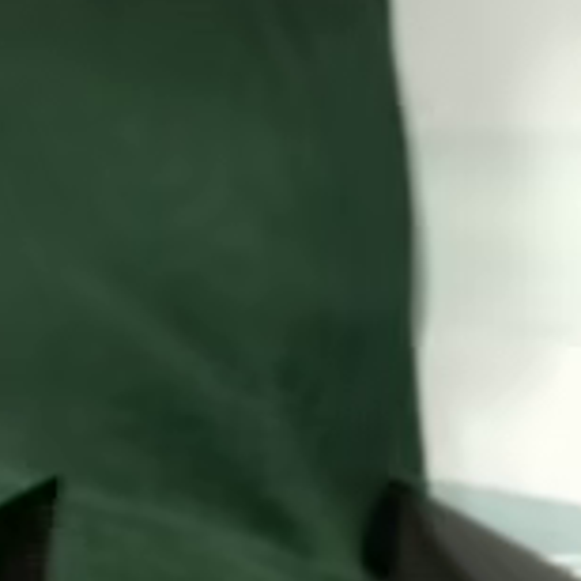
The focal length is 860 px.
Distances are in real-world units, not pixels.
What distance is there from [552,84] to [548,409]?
0.233ft

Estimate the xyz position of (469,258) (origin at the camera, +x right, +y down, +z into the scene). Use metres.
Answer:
(0.035, -0.006, 0.173)

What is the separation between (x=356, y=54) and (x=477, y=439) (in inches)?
3.60

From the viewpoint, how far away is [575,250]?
164mm

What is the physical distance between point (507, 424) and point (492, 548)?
0.043 meters

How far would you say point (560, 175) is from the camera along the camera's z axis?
15.7 cm

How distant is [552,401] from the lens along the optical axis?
0.609ft

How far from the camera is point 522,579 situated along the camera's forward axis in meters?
0.142

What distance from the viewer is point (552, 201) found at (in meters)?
0.160

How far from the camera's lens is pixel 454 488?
0.683 feet

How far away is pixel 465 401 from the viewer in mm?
193

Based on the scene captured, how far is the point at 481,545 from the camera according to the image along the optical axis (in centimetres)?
15.7

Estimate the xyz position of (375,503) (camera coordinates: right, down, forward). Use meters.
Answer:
(0.020, 0.050, 0.202)

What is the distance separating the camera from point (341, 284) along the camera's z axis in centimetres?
18.2

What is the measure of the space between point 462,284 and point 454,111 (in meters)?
0.037

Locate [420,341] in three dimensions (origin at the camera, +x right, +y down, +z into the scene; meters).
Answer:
(0.028, 0.011, 0.188)

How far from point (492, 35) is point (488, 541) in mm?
88

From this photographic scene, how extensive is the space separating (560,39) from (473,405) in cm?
8.1
